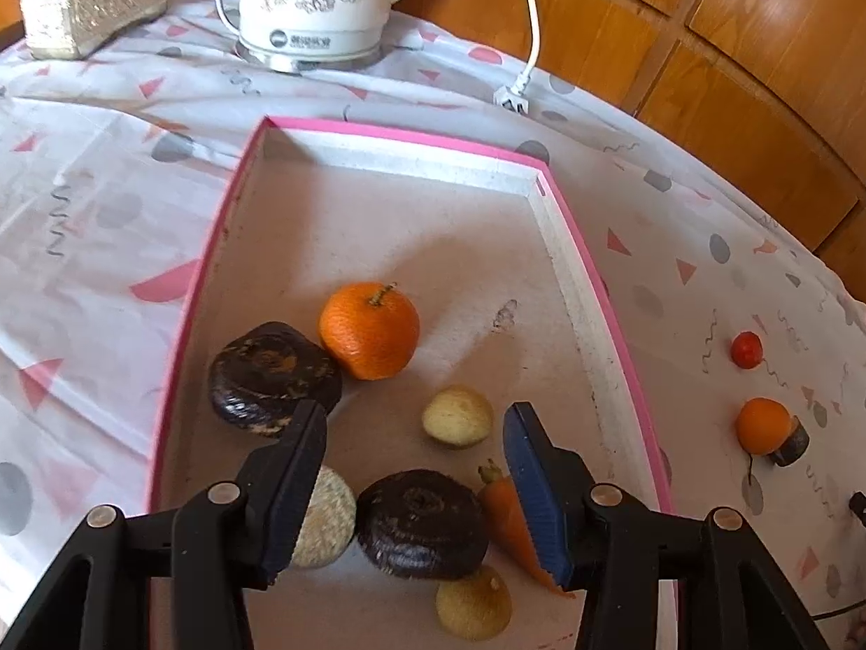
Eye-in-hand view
Prompt: If someone viewed this photo upside down, would the dark round fruit at column 417, row 525 look lower than the orange fruit at column 367, row 326 to them?
A. yes B. no
Response: B

Prompt: If a horizontal line sweeps up the photo from its bottom edge, which would it touch first, the dark round fruit at column 417, row 525 or the orange fruit at column 367, row 326?
A. the dark round fruit B. the orange fruit
Response: A

